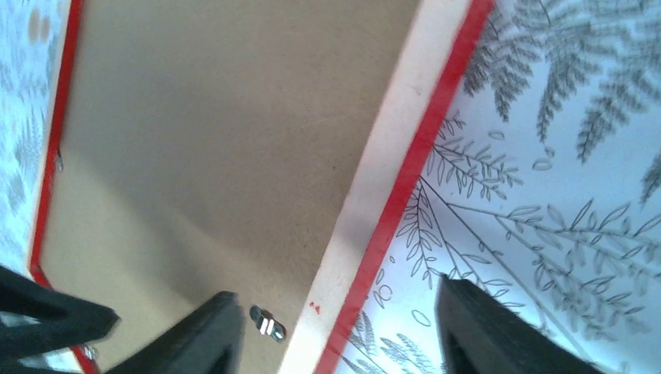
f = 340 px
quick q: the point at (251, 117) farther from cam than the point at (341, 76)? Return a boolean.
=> true
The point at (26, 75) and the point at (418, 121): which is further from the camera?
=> the point at (26, 75)
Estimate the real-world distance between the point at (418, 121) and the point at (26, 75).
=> 50.4 centimetres
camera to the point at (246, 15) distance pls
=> 16.1 centimetres
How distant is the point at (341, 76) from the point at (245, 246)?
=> 9.0 centimetres
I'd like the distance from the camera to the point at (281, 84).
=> 14.9 centimetres
